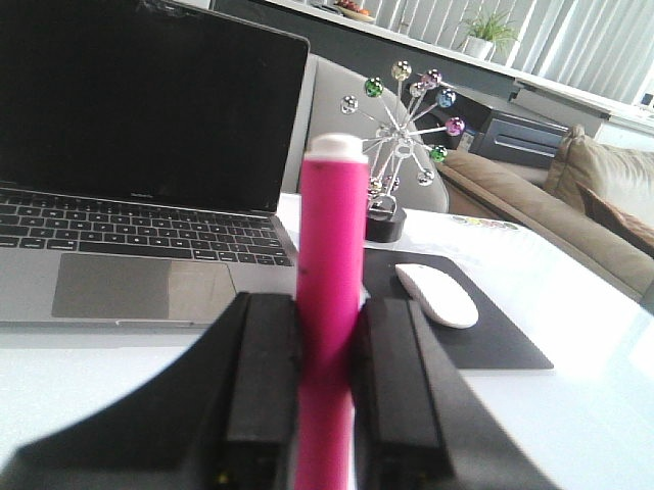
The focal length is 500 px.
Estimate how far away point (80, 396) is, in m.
0.31
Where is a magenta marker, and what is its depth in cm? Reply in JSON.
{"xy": [334, 165], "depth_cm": 10.0}
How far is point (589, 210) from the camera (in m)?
1.35
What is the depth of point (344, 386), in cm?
11.1
